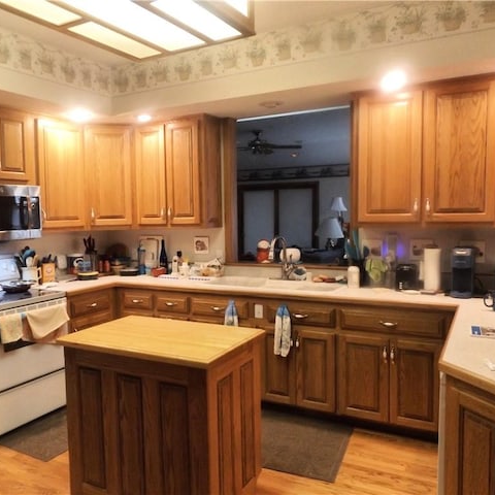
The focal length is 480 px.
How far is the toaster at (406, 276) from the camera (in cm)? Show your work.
Edges: (405, 262), (405, 289)
Actual span ≈ 18.4 cm
Span in the image = 289 − 262 = 27 px
Distance = focal length × actual span / span in the image = 480 × 18.4 / 27 = 327.1 cm
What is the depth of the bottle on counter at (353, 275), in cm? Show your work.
Edges: (353, 265), (353, 287)
Actual span ≈ 15.5 cm
Span in the image = 287 − 265 = 22 px
Distance = focal length × actual span / span in the image = 480 × 15.5 / 22 = 338.2 cm
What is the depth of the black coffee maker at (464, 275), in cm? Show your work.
Edges: (464, 246), (462, 298)
Actual span ≈ 32.2 cm
Span in the image = √((464 − 462)² + (298 − 246)²) = 52 px
Distance = focal length × actual span / span in the image = 480 × 32.2 / 52 = 297.2 cm
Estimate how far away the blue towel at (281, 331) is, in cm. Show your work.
Edges: (284, 304), (282, 357)
Actual span ≈ 36.0 cm
Span in the image = √((284 − 282)² + (357 − 304)²) = 53 px
Distance = focal length × actual span / span in the image = 480 × 36.0 / 53 = 326.0 cm
